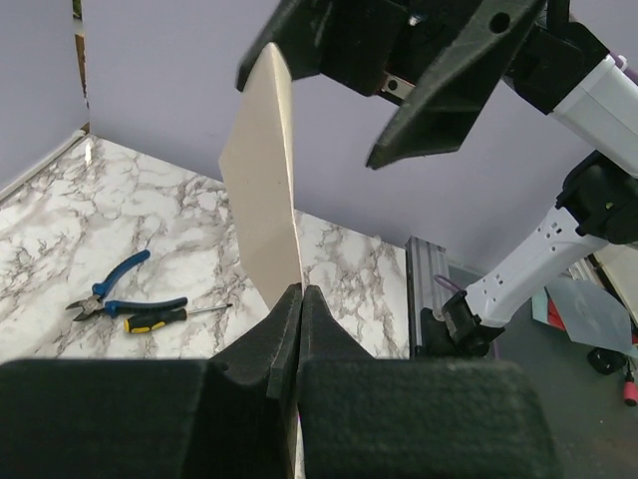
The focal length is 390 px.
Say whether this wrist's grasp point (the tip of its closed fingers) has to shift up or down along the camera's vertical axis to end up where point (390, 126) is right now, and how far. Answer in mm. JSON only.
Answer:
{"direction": "up", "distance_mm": 67}

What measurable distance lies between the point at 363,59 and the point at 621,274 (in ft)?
10.741

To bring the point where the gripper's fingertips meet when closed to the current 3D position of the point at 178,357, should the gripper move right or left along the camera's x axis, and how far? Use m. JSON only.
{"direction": "left", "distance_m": 0.191}

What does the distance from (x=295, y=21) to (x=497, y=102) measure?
60.6cm

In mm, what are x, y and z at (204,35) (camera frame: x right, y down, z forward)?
(-206, -365, 678)

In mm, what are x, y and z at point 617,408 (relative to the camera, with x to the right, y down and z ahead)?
(580, 322, 759)

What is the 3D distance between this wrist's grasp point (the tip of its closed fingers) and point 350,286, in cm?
60.4

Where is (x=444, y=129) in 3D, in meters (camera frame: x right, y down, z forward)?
(0.064, -0.060, 0.205)

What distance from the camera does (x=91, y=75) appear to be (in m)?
0.757

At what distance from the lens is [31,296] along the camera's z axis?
525 millimetres

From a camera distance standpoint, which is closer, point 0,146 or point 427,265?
point 0,146

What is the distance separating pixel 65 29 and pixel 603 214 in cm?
86.8

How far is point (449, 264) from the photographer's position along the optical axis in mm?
900

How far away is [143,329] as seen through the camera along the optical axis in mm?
533

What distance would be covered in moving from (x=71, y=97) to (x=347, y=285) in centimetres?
64.3

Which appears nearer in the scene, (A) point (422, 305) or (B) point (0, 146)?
(B) point (0, 146)

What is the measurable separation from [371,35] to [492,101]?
21.93 inches

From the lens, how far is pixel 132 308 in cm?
54.3

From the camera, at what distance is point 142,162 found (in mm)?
789

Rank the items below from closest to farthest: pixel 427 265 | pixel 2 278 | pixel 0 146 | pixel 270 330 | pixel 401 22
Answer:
pixel 270 330, pixel 401 22, pixel 2 278, pixel 0 146, pixel 427 265

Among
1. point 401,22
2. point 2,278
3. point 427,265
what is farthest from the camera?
point 427,265

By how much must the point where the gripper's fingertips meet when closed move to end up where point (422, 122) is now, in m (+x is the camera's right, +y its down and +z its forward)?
(0.053, -0.075, 0.030)

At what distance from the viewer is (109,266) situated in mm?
598

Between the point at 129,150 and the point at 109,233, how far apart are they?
0.243m

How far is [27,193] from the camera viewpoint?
641mm

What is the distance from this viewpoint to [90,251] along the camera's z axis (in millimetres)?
604
